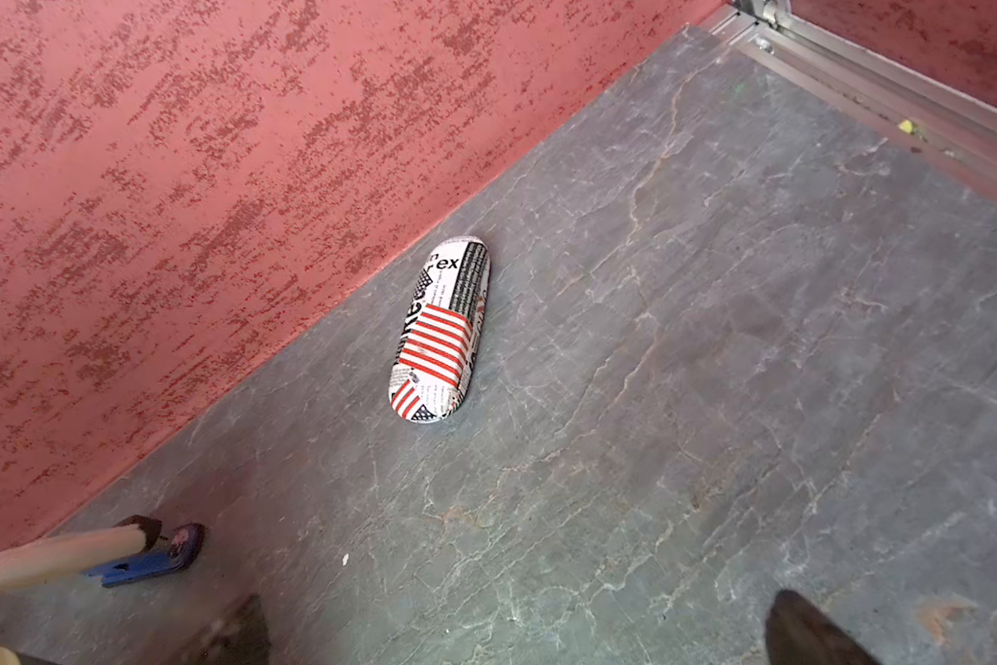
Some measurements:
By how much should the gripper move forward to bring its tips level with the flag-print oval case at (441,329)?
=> Around 0.296 m
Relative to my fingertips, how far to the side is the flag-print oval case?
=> 0.056 m left
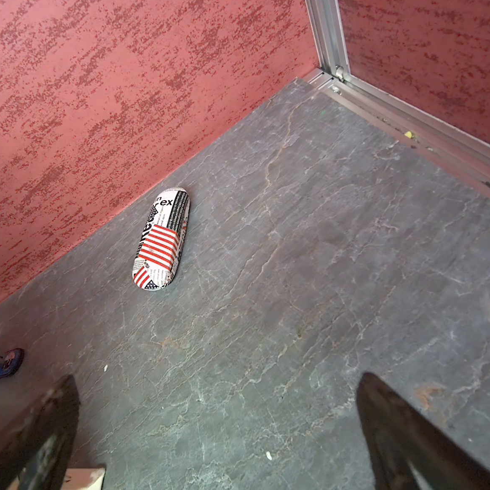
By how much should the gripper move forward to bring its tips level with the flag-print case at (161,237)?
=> Around 0.293 m
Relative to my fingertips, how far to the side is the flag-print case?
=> 0.077 m left
